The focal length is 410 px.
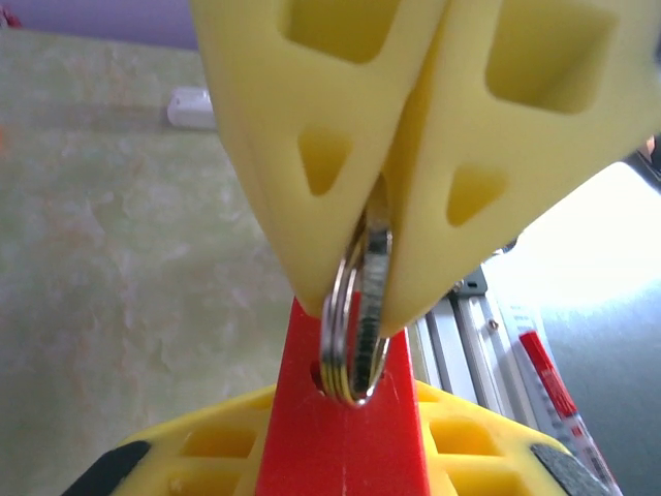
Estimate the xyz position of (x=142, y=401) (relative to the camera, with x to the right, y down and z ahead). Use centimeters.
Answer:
(-13.7, 11.2, 29.3)

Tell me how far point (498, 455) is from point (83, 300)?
1.149ft

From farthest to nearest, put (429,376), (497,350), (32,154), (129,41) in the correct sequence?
(129,41), (32,154), (497,350), (429,376)

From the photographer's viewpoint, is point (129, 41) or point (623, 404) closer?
point (623, 404)

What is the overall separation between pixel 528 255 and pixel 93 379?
43.4cm

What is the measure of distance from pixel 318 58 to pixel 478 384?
0.37 metres

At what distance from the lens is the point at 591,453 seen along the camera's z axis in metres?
0.32

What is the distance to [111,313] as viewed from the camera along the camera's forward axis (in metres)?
0.33

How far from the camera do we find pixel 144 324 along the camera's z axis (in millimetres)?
325

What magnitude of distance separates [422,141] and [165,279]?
1.141 ft

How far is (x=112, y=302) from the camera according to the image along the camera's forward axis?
330 mm

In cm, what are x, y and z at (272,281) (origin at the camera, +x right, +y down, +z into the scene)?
(-5.3, 3.1, 36.9)

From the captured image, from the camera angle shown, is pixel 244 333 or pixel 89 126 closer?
pixel 244 333

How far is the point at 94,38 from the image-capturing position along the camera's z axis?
56.0 cm

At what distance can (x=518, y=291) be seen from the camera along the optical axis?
417 millimetres

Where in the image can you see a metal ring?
(356, 331)

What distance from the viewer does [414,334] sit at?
367mm

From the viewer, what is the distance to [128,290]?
339 millimetres
